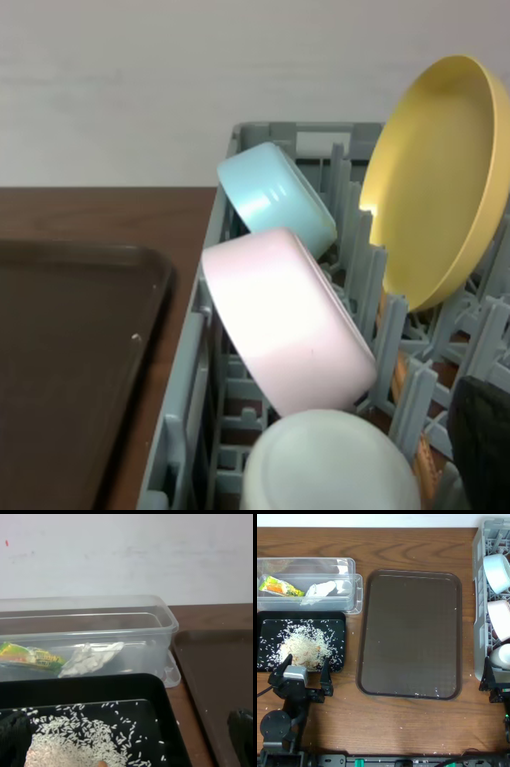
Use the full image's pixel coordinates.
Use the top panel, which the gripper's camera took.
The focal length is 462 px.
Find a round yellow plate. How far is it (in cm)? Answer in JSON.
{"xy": [441, 177], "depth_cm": 32.9}
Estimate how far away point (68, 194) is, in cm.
61.0
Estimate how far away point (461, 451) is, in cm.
9.2
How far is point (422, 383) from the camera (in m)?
0.204
